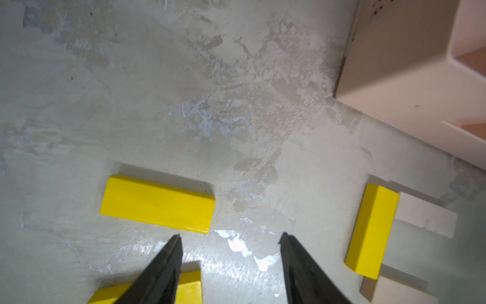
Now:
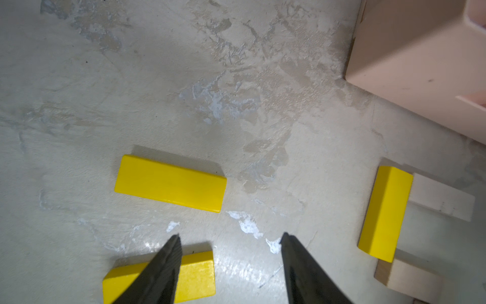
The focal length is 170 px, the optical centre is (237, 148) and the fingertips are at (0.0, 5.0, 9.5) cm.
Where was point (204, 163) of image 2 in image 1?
[193, 182]
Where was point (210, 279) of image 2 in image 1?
[197, 300]
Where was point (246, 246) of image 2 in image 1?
[234, 265]
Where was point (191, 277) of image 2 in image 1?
[178, 298]
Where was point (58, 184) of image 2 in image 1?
[41, 204]
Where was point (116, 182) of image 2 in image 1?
[102, 202]
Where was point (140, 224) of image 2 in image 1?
[127, 244]
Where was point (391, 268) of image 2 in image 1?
[376, 284]
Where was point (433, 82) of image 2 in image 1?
[419, 107]
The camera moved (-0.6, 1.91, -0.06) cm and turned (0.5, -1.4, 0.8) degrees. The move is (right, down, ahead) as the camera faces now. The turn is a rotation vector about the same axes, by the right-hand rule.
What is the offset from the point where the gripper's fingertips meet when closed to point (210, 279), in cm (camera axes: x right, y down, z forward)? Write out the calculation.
In image 1: (197, 300)
Lens distortion: small
Corrected for the turn = (197, 300) rotated by (-0.5, 1.4, -0.8) degrees = (203, 302)
Parallax in y = 302 - 279 = 23 px
Pixels from centre = 302 - 148 = 154 px
Depth = (focal length * move down - pixels from centre * move ahead) / parallax = (170 * 1.91 - 154 * (-0.06)) / 23 = (324.7 - (-9.24)) / 23 = 333.94 / 23 = 14.5 cm
Right of the camera ~ -2.3 cm
Down from the camera ~ 10.4 cm
From the fingertips = (right, down, depth) - fingertips = (-2.3, 10.4, 14.5) - (0.0, 5.0, 9.5) = (-2.3, 5.4, 5.0) cm
Between the fingers? no
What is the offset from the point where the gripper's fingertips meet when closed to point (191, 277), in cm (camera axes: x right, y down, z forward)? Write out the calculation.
In image 1: (178, 298)
Lens distortion: small
Corrected for the turn = (178, 298) rotated by (-0.5, 1.4, -0.8) degrees = (184, 300)
Parallax in y = 300 - 277 = 23 px
Pixels from centre = 300 - 148 = 152 px
Depth = (focal length * move down - pixels from centre * move ahead) / parallax = (170 * 1.91 - 152 * (-0.06)) / 23 = (324.7 - (-9.12)) / 23 = 333.82 / 23 = 14.5 cm
Right of the camera ~ -3.9 cm
Down from the camera ~ 10.3 cm
From the fingertips = (right, down, depth) - fingertips = (-3.9, 10.3, 14.5) - (0.0, 5.0, 9.5) = (-3.9, 5.3, 5.0) cm
Between the fingers? no
